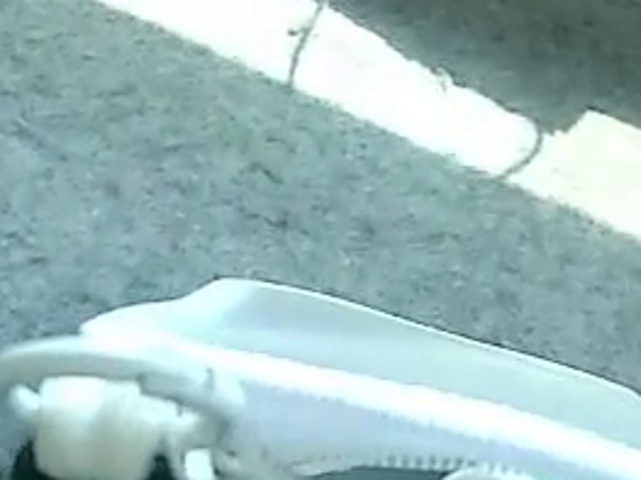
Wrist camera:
Input: Distance of the point at x=25, y=196 from the lens?
Output: 35.4 centimetres
Input: Compare the depth of the point at x=374, y=242 and the point at x=310, y=35. Which is farther?
Output: The point at x=310, y=35
Input: Compute the depth of the point at x=347, y=300 in camera coordinates.
Output: 35.1 centimetres
Input: Tell which is farther away: the point at x=130, y=30 or the point at x=135, y=227.
Output: The point at x=130, y=30
Input: What depth does the camera see the point at x=84, y=147 at?
Output: 37.3 centimetres
Input: What's the 3D distance the point at x=135, y=227 to the point at x=347, y=300?
Output: 7.2 centimetres
